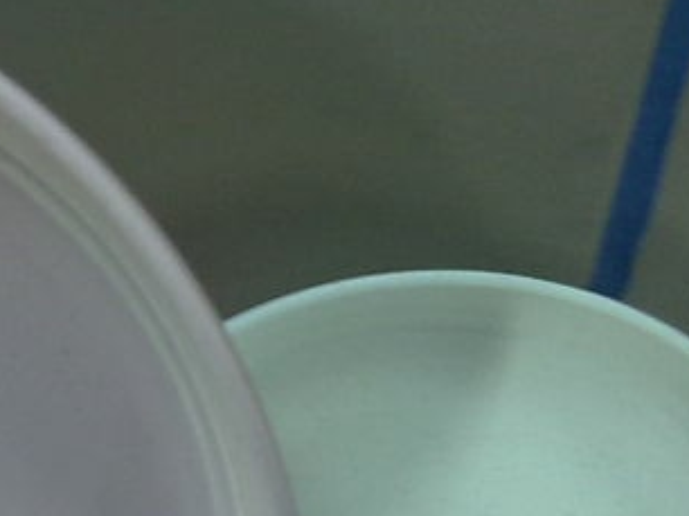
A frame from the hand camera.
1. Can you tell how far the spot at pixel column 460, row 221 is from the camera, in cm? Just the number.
25.7
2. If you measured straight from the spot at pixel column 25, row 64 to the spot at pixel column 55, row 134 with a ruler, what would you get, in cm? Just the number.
10.7
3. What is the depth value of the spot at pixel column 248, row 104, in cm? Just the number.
25.0
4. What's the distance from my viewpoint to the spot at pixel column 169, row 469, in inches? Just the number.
5.6
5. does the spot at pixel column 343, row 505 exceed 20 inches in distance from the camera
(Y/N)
N
